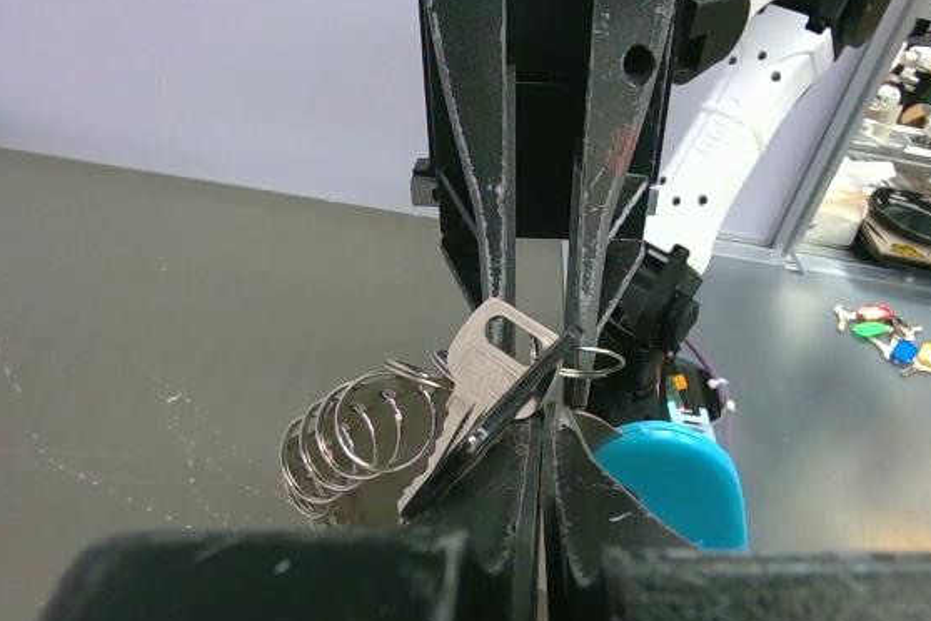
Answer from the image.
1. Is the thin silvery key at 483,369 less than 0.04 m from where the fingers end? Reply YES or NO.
YES
